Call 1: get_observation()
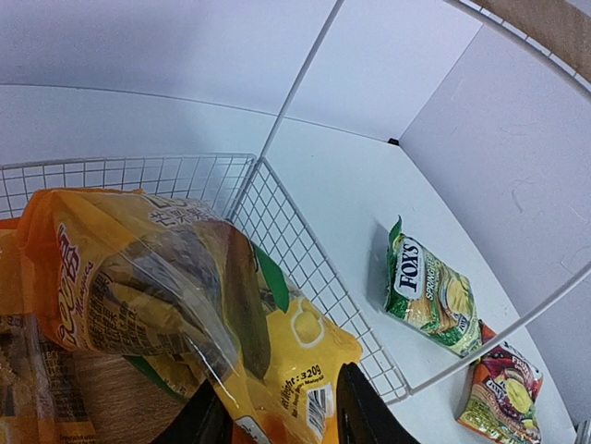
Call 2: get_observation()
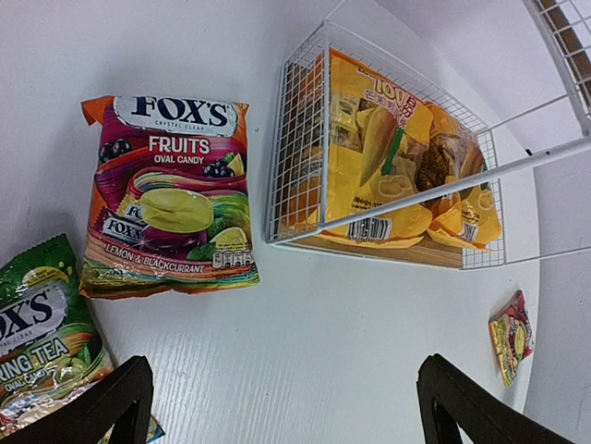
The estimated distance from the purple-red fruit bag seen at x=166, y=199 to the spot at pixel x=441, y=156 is 26.5 cm.
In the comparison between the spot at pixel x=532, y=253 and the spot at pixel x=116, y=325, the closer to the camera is the spot at pixel x=116, y=325.
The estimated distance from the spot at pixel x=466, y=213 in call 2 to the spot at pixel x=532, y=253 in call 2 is 47.7 cm.
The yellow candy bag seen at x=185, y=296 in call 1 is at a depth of 9.1 cm.
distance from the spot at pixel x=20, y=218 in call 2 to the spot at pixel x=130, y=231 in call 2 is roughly 9.6 cm
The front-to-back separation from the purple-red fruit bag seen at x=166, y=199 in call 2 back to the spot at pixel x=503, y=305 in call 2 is 26.7 cm.
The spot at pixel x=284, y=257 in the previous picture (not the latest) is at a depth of 29.1 cm.
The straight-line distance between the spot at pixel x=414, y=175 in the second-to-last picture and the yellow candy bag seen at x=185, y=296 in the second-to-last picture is 59.0 cm.
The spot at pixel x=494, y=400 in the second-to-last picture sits 24.1 cm from the camera.
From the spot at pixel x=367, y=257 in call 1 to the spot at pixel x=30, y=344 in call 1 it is 32.2 cm.
